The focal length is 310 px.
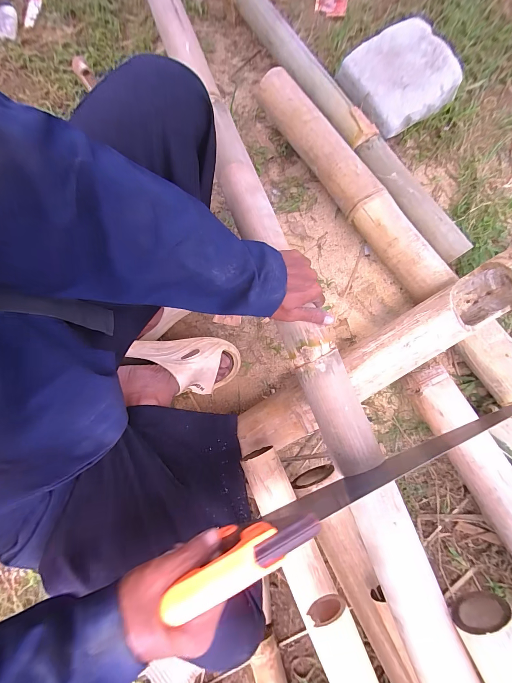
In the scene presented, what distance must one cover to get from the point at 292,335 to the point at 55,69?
41.42 inches

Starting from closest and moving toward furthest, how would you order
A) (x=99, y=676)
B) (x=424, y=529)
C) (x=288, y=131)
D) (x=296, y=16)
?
(x=99, y=676) → (x=424, y=529) → (x=288, y=131) → (x=296, y=16)

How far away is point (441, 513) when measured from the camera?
0.596 meters

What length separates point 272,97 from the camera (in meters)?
0.645

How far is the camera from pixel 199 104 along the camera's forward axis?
329mm

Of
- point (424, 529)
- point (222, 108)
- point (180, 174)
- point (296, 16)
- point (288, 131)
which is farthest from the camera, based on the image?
point (296, 16)

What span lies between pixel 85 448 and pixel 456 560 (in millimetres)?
679

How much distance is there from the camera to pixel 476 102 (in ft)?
2.262

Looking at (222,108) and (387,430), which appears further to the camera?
(387,430)

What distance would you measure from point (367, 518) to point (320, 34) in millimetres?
1032

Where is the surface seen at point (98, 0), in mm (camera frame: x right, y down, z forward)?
(-440, -954, 858)

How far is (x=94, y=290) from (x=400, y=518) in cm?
43.4

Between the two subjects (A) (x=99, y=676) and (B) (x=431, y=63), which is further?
(B) (x=431, y=63)

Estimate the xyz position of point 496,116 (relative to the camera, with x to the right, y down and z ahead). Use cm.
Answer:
(54.2, -50.7, 69.1)

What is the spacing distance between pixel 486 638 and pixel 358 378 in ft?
1.034

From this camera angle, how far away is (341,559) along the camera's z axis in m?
0.465

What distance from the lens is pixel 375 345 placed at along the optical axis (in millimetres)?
513

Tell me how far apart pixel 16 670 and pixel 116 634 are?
7.3 centimetres

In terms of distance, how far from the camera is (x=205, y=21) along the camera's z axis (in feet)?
2.623

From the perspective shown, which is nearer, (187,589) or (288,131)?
(187,589)

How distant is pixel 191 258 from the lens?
0.332 m

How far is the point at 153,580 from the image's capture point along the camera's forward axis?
0.820 ft

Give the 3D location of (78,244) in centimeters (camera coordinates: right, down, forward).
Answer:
(-15.3, -8.3, 26.3)
